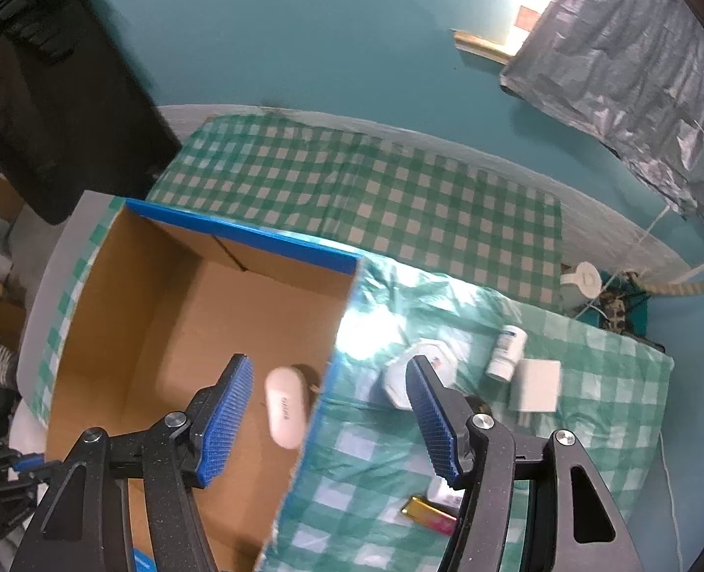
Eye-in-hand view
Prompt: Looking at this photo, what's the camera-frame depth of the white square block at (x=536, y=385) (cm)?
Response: approx. 23.5 centimetres

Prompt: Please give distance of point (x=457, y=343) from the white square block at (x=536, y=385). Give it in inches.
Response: approx. 3.6 inches

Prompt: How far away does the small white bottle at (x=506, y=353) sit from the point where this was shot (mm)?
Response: approx. 248 millimetres

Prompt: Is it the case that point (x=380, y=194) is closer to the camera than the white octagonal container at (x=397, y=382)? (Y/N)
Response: N

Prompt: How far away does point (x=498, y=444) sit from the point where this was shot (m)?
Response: approx. 0.067 metres

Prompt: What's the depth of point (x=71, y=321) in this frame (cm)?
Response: approx. 17.6 centimetres

